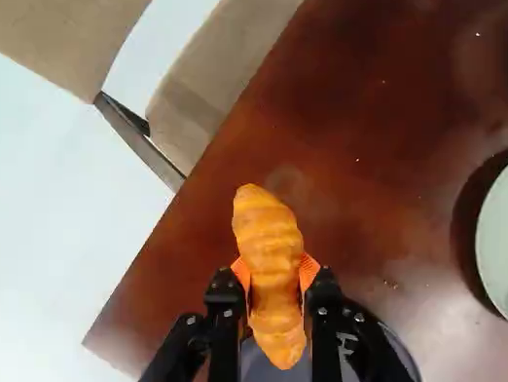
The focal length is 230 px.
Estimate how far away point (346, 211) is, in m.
0.29
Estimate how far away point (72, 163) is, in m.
0.97
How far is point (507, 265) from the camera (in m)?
0.29
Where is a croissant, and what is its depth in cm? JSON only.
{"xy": [269, 237], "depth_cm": 15.2}
